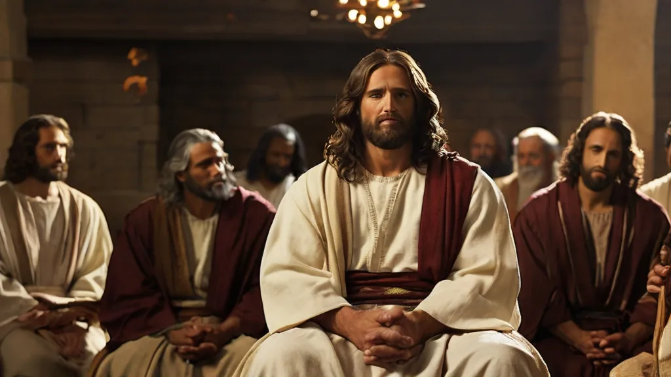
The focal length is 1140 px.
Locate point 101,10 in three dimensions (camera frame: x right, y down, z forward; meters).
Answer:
(-2.18, -1.66, 10.57)

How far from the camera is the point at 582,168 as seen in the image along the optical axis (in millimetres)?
5840

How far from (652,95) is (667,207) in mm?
3039

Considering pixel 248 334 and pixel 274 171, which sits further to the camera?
pixel 274 171

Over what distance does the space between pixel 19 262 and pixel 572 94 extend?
575cm

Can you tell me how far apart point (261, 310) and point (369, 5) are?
2705mm

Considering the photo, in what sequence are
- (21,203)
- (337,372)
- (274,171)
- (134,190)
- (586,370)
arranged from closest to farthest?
(337,372)
(586,370)
(21,203)
(274,171)
(134,190)

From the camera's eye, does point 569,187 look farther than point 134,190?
No

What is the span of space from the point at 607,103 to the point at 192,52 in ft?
14.1

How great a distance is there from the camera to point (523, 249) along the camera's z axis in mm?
5777

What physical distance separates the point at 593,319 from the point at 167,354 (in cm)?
211

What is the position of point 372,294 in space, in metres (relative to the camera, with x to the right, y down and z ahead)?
(0.14, 0.41, 4.44)

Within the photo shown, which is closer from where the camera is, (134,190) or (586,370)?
(586,370)

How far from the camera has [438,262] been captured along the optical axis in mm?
4387

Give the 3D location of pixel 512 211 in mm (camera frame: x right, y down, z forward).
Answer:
(1241, 159, 7992)

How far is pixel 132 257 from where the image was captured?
19.3 ft

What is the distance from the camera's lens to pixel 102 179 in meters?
11.1

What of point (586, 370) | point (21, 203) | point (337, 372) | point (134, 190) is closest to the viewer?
point (337, 372)

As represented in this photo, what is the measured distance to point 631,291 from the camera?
5613mm

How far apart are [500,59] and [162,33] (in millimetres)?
3507

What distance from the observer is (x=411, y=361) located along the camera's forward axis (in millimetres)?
4105

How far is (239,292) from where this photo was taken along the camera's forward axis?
5816 mm

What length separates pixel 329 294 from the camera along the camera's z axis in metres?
4.29
